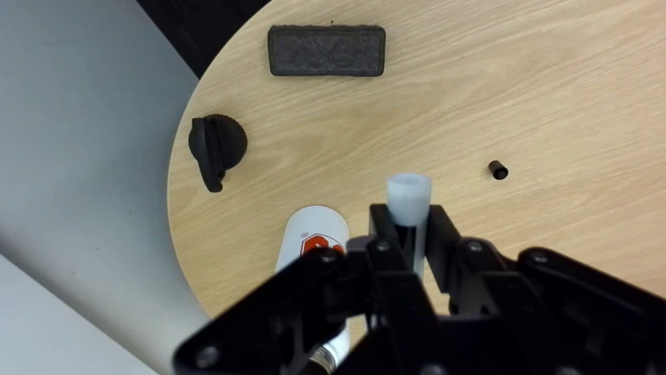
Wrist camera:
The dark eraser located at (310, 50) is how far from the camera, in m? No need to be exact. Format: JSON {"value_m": 0.40}
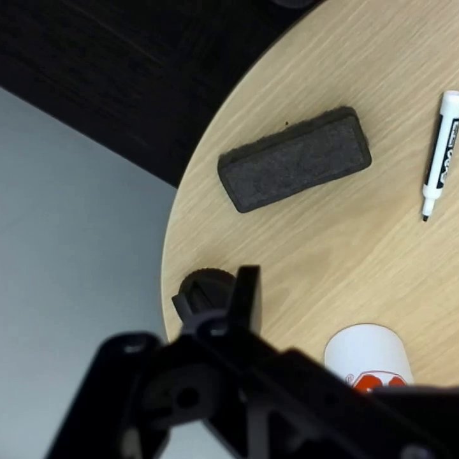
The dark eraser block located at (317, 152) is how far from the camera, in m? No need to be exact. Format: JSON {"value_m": 0.38}
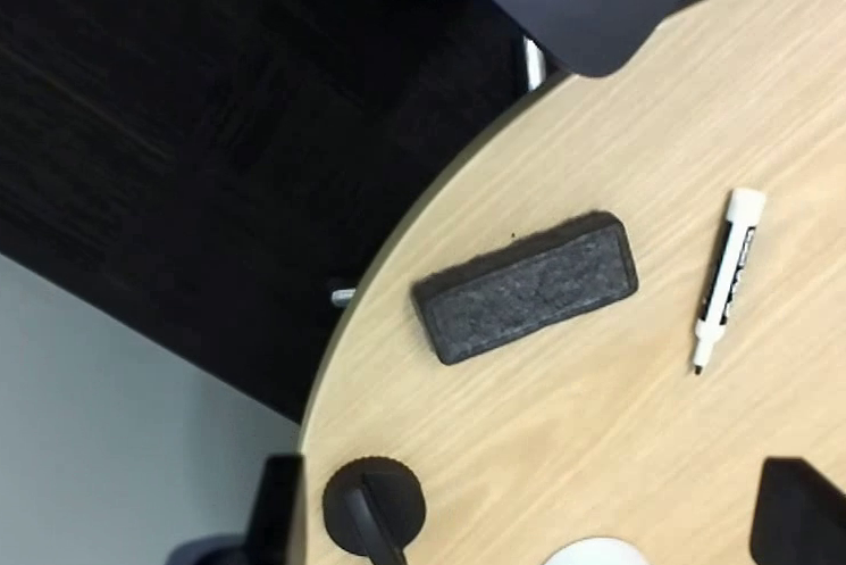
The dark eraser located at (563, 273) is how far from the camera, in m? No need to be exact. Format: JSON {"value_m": 0.48}
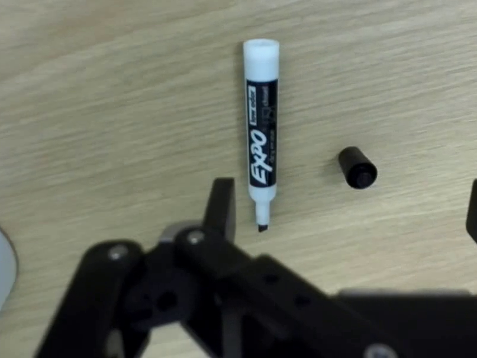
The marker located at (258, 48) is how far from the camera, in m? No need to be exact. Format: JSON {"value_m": 0.21}
